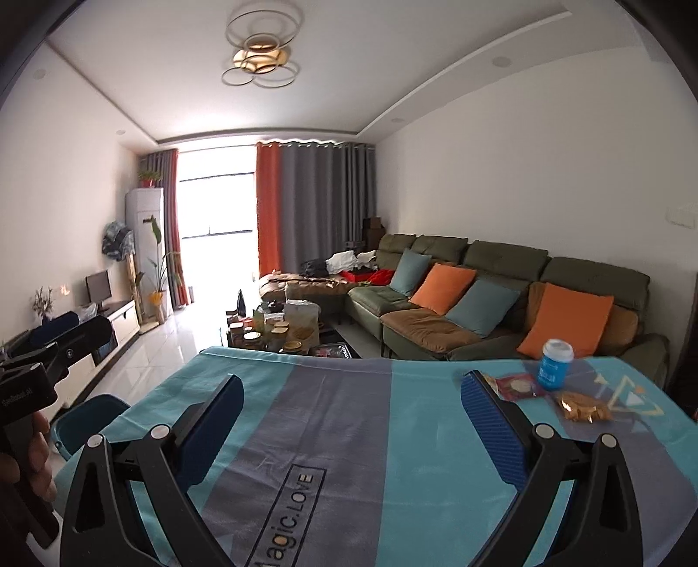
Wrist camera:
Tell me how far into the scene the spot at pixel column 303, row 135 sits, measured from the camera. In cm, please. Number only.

318.7

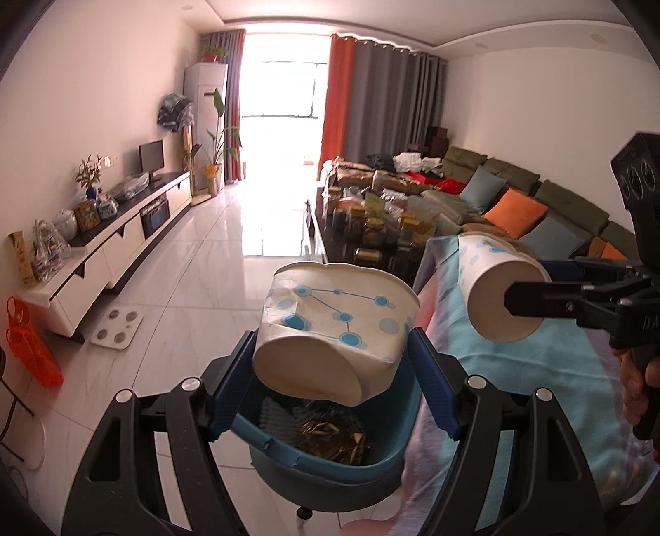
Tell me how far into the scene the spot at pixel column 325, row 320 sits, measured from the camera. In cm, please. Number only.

11.1

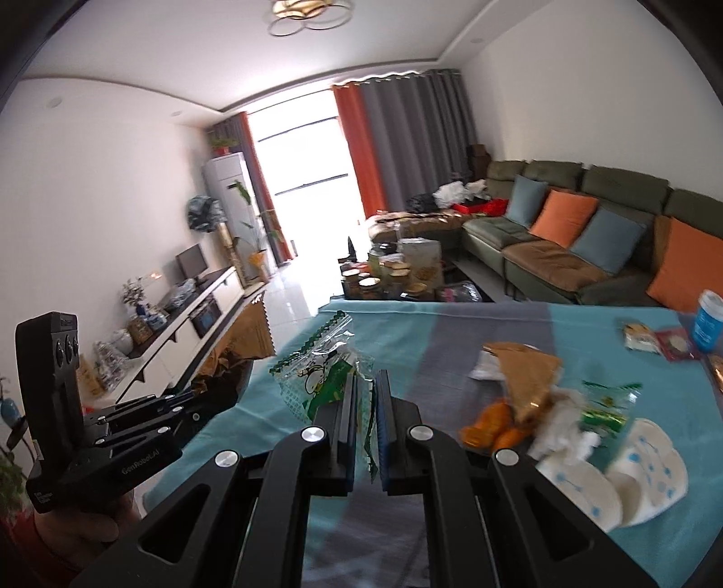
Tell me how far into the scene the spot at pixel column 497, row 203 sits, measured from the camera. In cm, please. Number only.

218.7

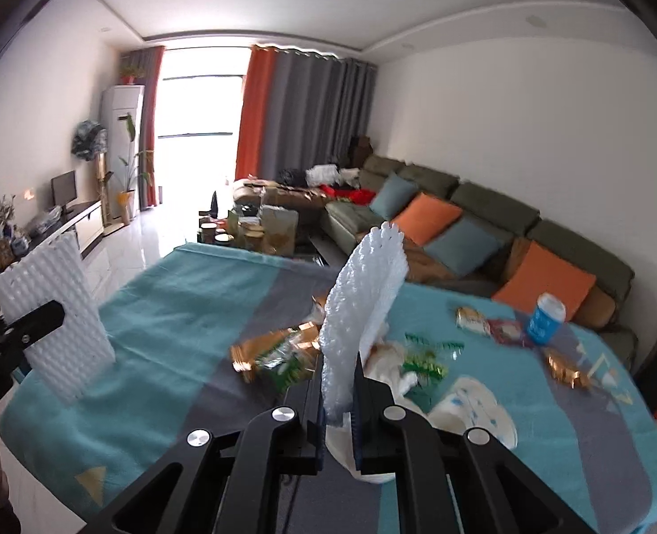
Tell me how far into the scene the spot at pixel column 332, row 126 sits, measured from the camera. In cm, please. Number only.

352.1

